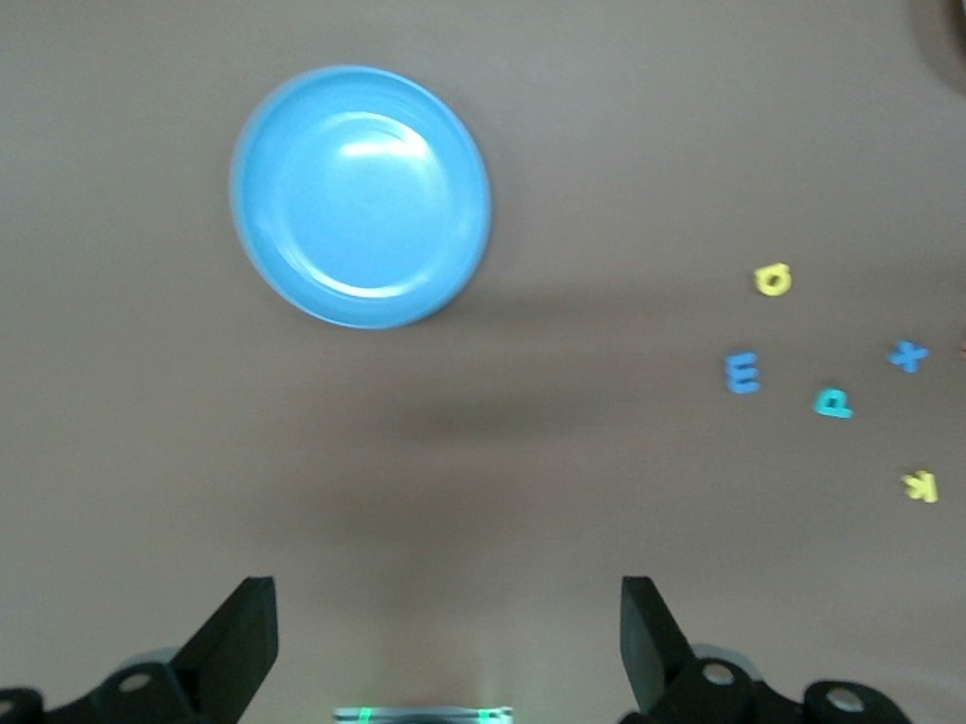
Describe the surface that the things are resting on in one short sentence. They are resting on a plain, smooth grey-brown surface.
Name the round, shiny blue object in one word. Plate
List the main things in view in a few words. Plate, small colourful letters, black gripper fingers
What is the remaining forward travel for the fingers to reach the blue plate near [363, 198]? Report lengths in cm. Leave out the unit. 32.2
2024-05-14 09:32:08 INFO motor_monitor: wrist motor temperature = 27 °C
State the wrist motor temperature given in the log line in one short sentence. The wrist motor temperature is 27 °C.
